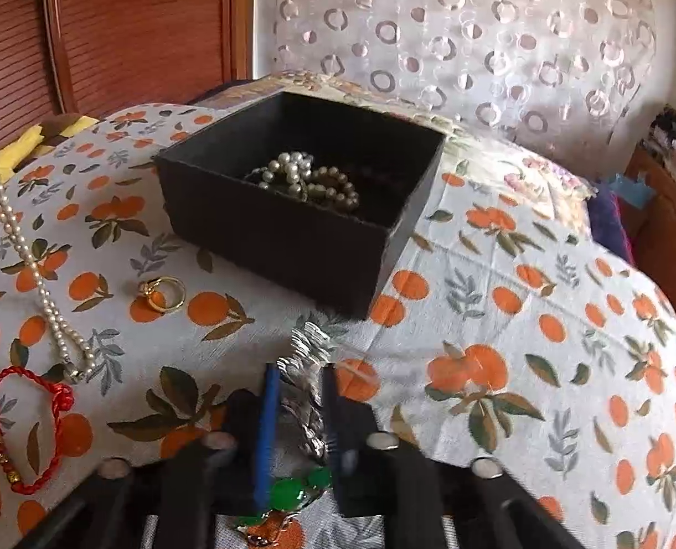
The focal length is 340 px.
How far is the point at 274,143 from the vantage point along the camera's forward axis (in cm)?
24.4

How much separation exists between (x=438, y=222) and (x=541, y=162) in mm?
1154

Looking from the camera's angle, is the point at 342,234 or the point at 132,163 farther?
the point at 132,163

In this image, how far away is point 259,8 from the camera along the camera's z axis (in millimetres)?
1684

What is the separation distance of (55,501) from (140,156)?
28.0 cm

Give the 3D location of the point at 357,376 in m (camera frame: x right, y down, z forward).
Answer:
(0.009, 0.044, 0.145)

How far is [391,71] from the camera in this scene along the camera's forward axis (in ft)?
5.762

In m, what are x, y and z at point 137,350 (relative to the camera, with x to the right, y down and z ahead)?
(-0.093, 0.035, 0.137)

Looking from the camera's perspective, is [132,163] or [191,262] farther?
[132,163]

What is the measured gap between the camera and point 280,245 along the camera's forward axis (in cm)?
15.2

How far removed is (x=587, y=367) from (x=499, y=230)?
0.119 metres

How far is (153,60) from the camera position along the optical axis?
791mm

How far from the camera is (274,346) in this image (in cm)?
15.0

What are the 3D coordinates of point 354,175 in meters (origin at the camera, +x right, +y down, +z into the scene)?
(0.012, -0.071, 0.240)

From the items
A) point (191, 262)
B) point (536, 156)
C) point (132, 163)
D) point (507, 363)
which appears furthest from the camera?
point (536, 156)

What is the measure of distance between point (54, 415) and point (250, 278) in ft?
0.401

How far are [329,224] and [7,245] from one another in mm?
253

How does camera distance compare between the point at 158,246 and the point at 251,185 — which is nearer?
the point at 251,185

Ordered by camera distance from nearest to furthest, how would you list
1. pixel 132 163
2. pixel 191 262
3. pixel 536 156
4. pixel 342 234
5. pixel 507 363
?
pixel 342 234
pixel 507 363
pixel 191 262
pixel 132 163
pixel 536 156

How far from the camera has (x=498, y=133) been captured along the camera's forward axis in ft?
5.745

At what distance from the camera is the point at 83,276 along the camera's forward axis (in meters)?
0.161

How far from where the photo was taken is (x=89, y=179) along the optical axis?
0.233 m

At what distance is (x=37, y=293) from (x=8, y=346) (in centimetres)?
4.0
